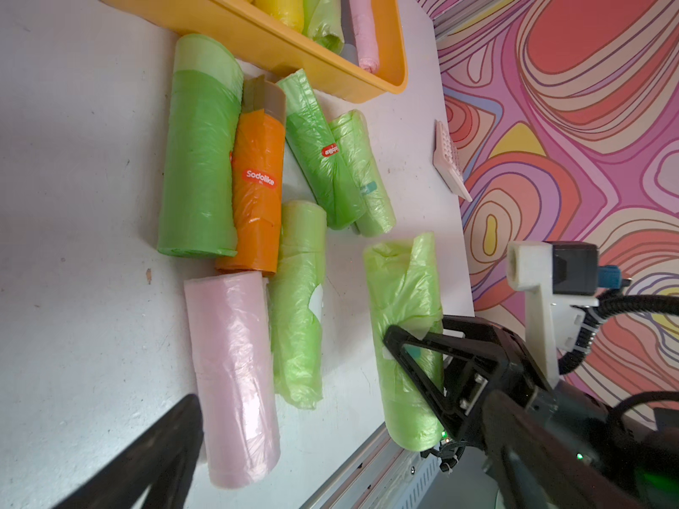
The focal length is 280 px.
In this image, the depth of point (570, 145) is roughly 23.0 in.
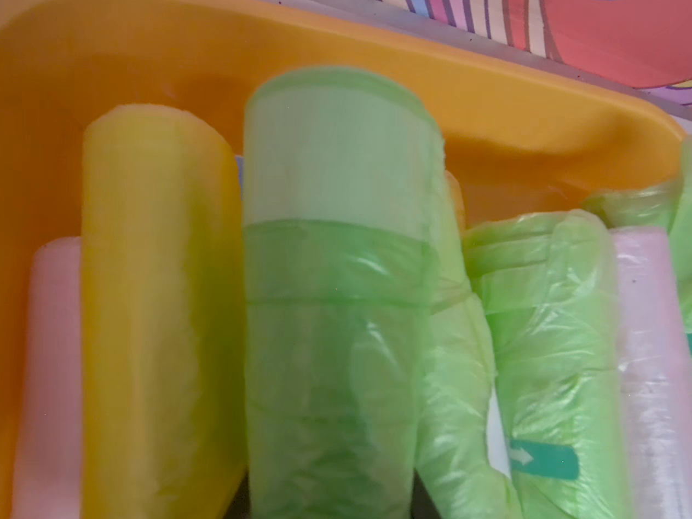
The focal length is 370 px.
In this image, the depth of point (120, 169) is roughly 3.8 in.
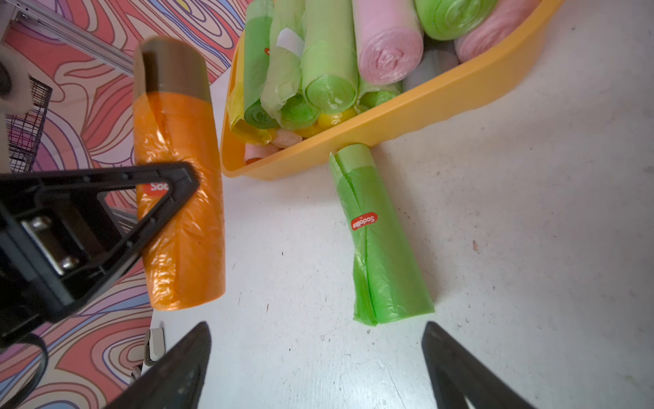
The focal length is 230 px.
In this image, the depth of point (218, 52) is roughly 23.1 in.
